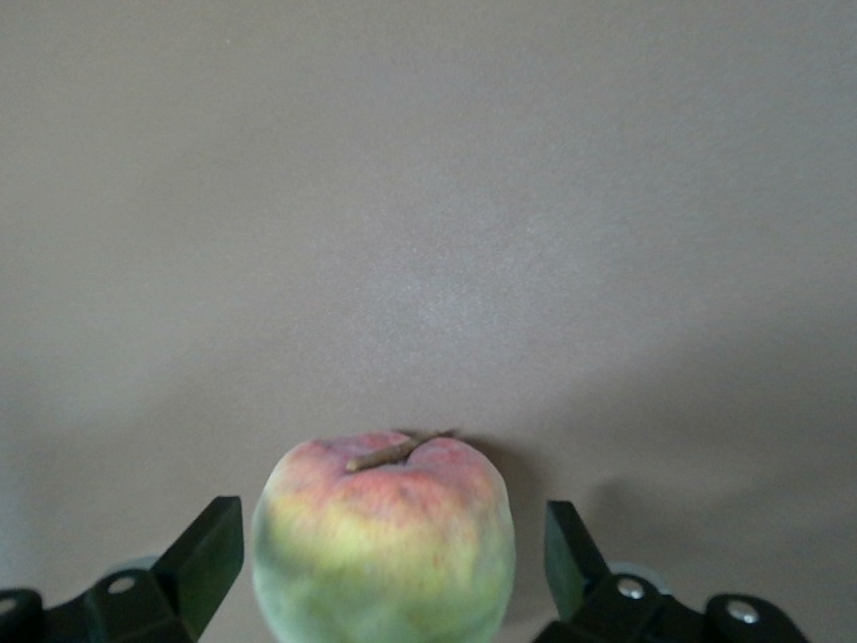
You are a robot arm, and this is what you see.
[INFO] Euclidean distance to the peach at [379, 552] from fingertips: 3.4 cm.
